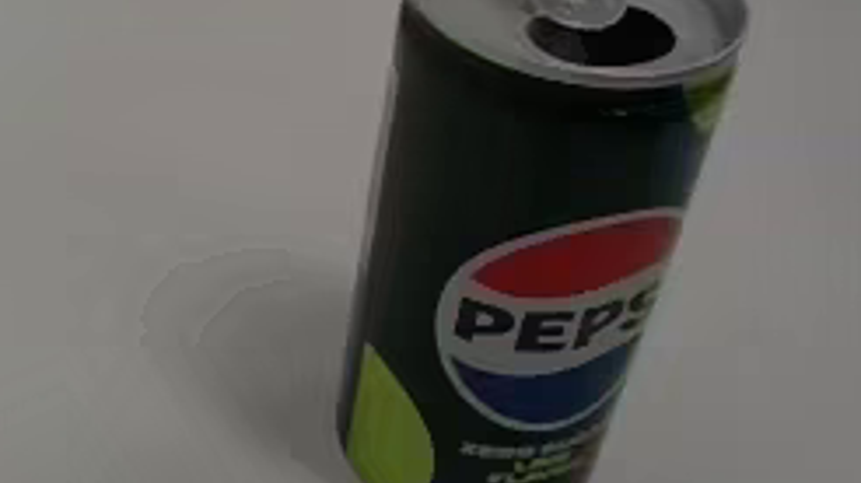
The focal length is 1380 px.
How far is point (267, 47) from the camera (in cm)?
38.7
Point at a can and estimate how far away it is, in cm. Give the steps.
Pixel: (547, 222)
Edge pixels: (374, 192), (672, 252)
Size in the image = √((672 - 374)² + (252 - 192)²) = 304 px
Physical size ≈ 4.9 cm
Depth = focal length · physical size / size in the image = 1380 · 4.9 / 304 = 22.2 cm
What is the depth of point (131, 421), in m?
0.279
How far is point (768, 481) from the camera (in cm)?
27.8
